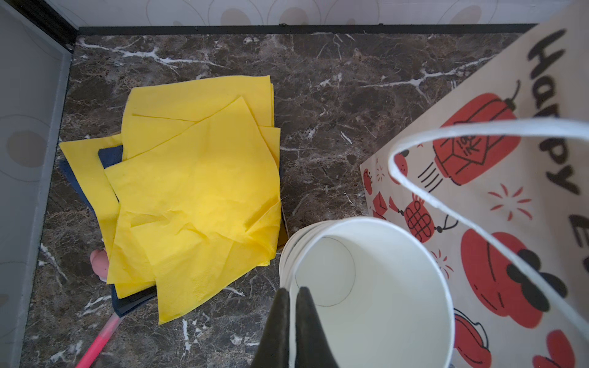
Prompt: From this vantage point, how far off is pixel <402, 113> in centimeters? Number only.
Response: 35.5

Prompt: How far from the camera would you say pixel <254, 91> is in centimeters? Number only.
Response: 27.9

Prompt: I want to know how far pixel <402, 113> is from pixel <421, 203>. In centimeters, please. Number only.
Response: 21.7

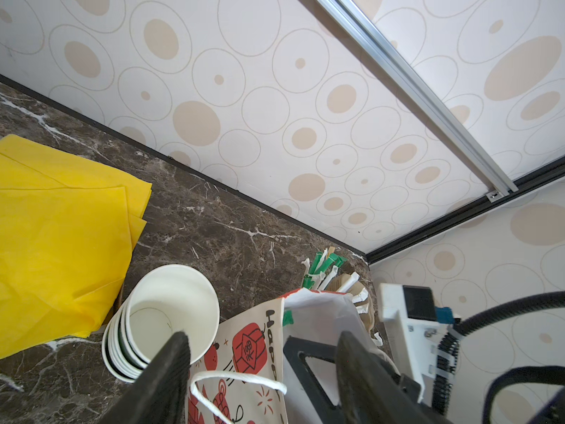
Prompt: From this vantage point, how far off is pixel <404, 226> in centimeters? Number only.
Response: 84.8

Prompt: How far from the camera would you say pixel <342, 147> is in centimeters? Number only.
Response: 59.6

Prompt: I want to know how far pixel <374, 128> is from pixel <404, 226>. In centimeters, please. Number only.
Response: 41.6

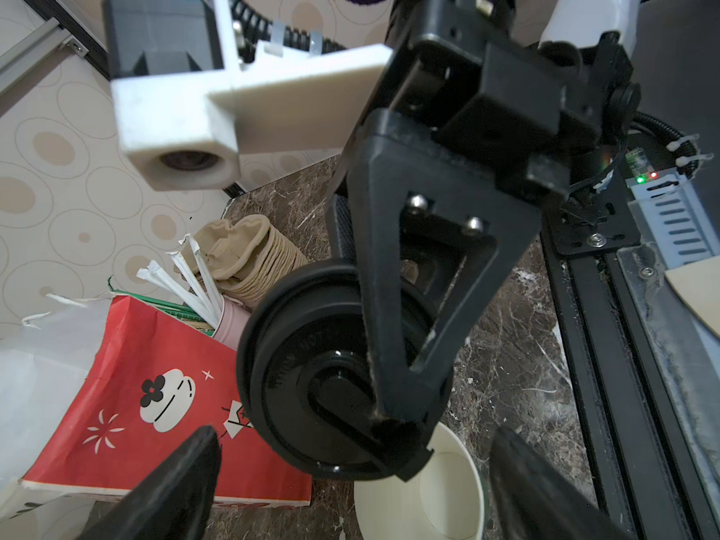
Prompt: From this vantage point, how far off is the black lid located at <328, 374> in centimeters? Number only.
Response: 10.9

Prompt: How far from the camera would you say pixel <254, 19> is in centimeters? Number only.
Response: 9.7

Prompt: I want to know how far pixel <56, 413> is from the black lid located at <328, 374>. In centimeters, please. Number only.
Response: 39.0

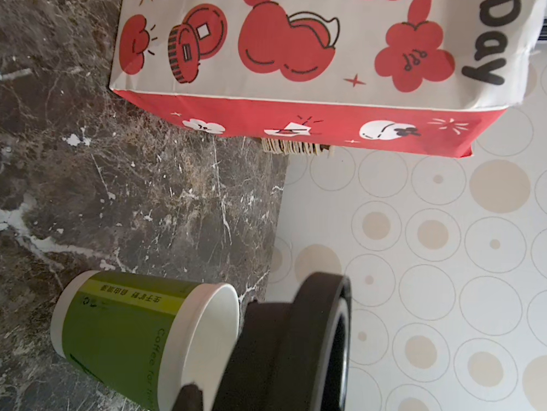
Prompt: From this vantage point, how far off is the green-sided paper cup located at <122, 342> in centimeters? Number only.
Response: 21.7

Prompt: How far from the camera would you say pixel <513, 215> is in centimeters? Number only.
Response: 79.6

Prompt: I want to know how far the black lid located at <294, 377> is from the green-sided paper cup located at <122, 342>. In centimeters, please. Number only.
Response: 17.8

